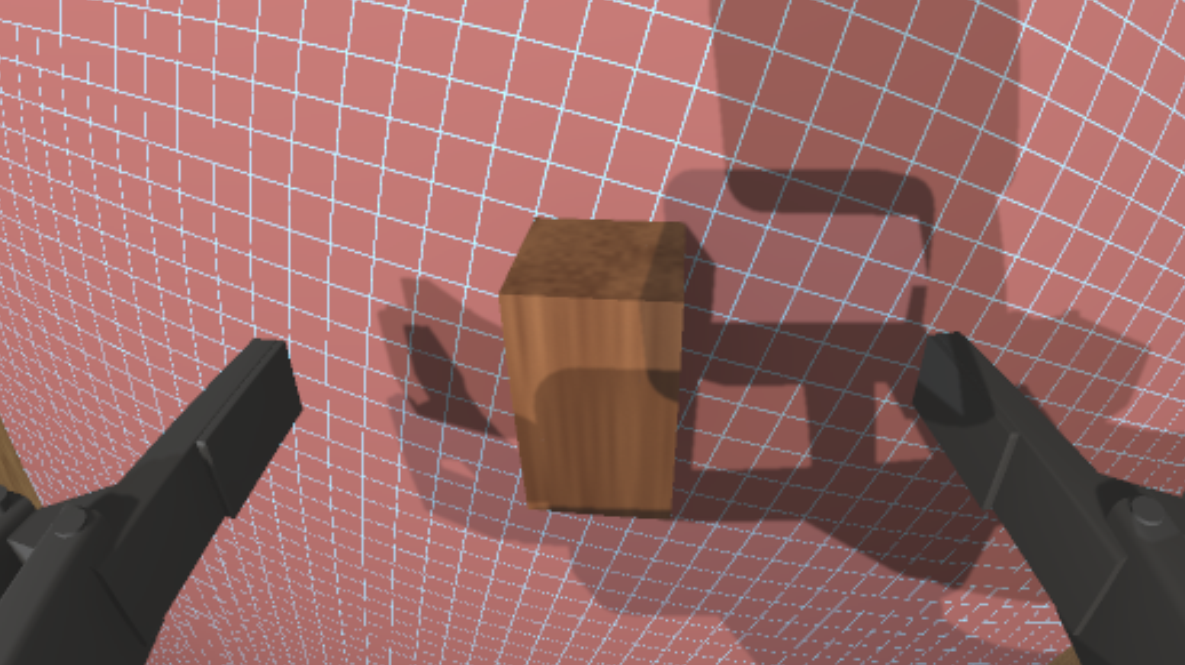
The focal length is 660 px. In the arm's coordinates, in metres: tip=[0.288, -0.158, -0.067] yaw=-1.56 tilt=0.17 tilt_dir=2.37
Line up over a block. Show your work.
Block: at (595, 364)
Spot straight below the gripper: (614, 341)
Gap right in the picture ≈ -0.003 m
Gap up in the picture ≈ -0.006 m
Picture right, in the arm's axes = (cos(yaw), sin(yaw)) = (cos(-1.56), sin(-1.56)) = (0.011, -1.000)
Picture up, in the arm's axes = (-sin(yaw), cos(yaw)) = (1.000, 0.011)
Move = gap right × picture right + gap up × picture up = -0.003 × (0.011, -1.000) + (-0.006) × (1.000, 0.011) = (-0.006, 0.003) m
New position = tip + move = (0.288, -0.158) + (-0.006, 0.003) = (0.282, -0.155) m
Distance to move = √((-0.006)² + 0.003²) = 0.007 m
Lined up before moving (within 0.02 m)? 0.007 < 0.02, so yes
